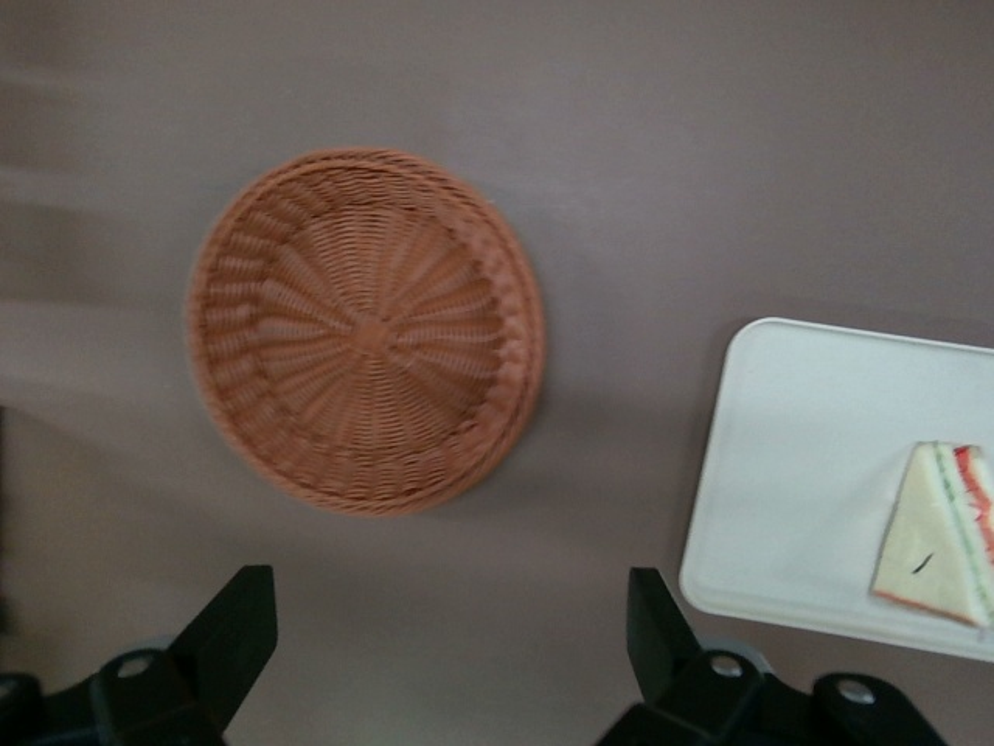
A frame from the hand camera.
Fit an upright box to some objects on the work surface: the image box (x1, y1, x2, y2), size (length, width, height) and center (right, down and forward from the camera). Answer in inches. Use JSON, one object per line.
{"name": "brown wicker basket", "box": [188, 149, 545, 516], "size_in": [11.1, 11.0, 2.4], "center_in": [-4.2, -1.2, 19.8]}

